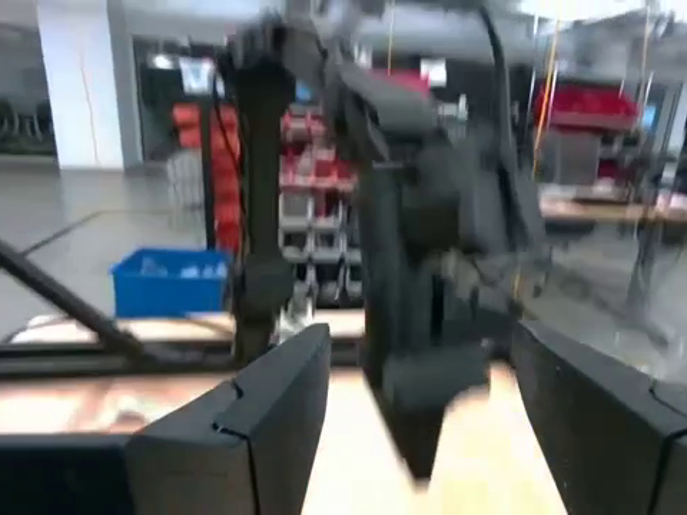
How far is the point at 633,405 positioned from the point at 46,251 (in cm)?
412.7

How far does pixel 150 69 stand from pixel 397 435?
6009 mm

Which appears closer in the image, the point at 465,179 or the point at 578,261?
the point at 465,179

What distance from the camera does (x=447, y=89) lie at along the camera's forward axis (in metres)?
4.92

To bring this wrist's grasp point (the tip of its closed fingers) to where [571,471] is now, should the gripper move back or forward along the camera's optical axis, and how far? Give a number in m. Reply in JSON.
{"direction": "back", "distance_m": 0.031}

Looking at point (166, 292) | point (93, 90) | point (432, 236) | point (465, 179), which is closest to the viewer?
point (465, 179)

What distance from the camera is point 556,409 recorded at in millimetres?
82

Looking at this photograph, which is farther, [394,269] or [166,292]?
[166,292]

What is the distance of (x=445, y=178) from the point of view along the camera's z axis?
26.1 cm

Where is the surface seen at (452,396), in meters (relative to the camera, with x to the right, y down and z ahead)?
(0.060, 0.076, 0.247)

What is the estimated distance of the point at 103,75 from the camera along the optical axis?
535.6 centimetres

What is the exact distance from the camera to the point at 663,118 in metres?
4.90

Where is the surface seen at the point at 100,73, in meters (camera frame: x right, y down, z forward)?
(-2.696, -2.054, 5.347)

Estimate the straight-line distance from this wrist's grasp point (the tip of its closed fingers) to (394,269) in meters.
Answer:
0.18

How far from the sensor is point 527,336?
9.5 centimetres

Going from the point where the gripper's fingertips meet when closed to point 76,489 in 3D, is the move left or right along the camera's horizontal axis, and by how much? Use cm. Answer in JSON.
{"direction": "left", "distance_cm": 3.9}

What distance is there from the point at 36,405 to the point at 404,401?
1.689 ft

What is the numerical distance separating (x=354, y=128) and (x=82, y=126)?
615.6cm

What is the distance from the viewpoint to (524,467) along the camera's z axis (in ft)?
1.56

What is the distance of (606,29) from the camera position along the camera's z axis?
4.73 m

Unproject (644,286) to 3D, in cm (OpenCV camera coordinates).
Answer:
(183.3, 17.9, 267.8)

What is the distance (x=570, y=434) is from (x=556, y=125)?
5.39m

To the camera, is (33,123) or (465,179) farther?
(33,123)

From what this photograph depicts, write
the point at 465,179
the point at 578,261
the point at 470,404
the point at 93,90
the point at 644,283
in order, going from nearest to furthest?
the point at 465,179
the point at 470,404
the point at 644,283
the point at 578,261
the point at 93,90

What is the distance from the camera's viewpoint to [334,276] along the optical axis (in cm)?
234.8

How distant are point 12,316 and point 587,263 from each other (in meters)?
4.11

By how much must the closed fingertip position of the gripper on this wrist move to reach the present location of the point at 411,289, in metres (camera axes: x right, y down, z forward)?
(0.025, 0.001, 0.182)
